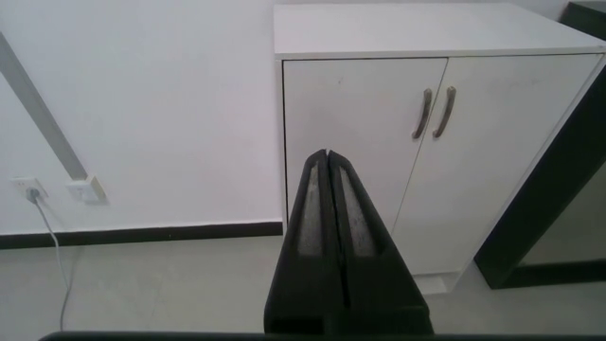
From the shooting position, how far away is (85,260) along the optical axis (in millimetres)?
946

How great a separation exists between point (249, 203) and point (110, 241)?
0.470 m

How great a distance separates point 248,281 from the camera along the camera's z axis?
90.6 centimetres

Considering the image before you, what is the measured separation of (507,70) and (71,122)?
852mm

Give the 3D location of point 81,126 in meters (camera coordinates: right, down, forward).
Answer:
(-0.503, -0.107, 0.705)

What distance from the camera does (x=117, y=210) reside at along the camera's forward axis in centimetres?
89.8

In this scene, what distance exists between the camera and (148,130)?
72.7cm

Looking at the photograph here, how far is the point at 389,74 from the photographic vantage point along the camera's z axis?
0.409 m

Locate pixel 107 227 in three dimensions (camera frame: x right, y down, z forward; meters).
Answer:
(-0.592, 0.166, 0.940)

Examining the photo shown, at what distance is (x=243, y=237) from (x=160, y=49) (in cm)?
61.1

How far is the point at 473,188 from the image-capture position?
1.918 ft

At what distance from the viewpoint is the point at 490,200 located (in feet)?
2.013

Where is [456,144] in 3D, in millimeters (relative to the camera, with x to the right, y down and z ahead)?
(254, -48, 507)

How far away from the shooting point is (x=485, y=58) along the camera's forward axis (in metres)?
0.410

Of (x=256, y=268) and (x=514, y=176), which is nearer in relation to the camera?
(x=514, y=176)

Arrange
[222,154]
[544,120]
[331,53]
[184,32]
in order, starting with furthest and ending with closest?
[222,154] > [184,32] > [544,120] > [331,53]

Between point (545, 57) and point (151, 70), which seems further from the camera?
point (151, 70)

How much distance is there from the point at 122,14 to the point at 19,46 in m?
0.216

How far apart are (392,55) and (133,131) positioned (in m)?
0.610

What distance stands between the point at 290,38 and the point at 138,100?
0.434m

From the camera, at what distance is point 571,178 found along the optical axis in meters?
0.618

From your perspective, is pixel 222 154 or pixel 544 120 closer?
pixel 544 120

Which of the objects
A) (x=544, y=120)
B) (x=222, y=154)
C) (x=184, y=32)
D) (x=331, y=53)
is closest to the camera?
(x=331, y=53)
